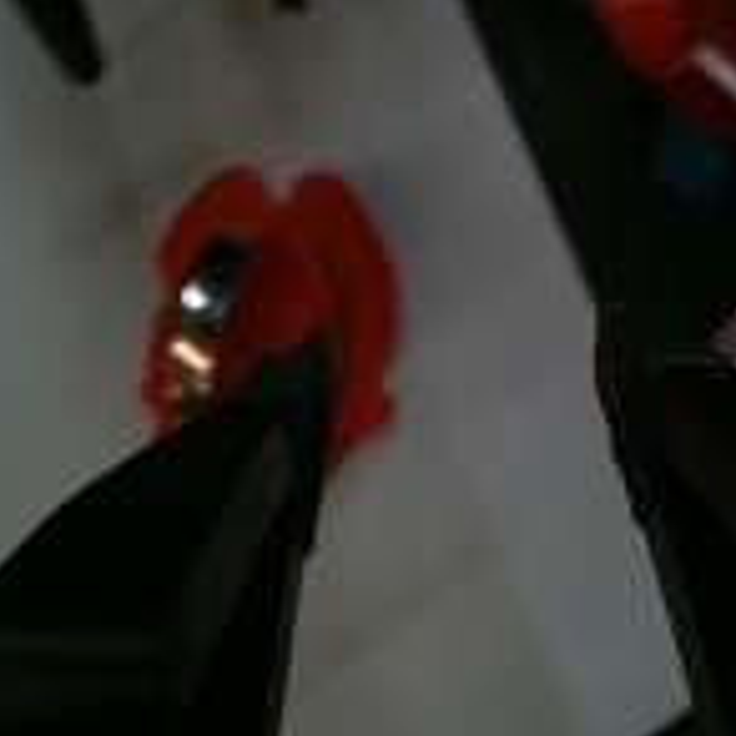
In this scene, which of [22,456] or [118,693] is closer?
[118,693]

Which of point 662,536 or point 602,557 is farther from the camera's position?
point 602,557

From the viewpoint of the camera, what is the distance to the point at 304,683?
0.307 metres

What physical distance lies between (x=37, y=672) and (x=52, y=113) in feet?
0.970

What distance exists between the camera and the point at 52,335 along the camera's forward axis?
1.084ft

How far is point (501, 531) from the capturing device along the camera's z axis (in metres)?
0.295

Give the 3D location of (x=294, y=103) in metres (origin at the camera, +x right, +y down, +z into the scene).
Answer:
(-0.029, -0.079, 0.314)

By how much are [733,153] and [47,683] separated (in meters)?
0.274

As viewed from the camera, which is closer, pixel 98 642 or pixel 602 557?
pixel 98 642

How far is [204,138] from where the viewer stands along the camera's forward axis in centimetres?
32.1

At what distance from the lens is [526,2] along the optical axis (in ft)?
0.975

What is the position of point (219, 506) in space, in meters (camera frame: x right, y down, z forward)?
(-0.016, 0.011, 0.090)

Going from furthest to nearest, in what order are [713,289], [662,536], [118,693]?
[713,289] → [662,536] → [118,693]

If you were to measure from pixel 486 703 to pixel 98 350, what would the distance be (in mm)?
182

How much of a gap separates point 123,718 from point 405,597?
0.764ft

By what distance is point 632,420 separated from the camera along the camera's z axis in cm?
12.7

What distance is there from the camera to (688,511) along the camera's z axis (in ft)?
0.388

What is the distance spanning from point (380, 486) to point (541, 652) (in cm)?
7.4

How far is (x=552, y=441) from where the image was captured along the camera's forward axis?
0.292 meters

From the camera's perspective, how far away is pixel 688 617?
0.368 ft

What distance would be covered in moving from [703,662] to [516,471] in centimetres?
18.5

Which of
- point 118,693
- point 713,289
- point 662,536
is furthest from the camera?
point 713,289

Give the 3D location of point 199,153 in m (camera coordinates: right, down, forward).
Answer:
(-0.068, -0.065, 0.321)
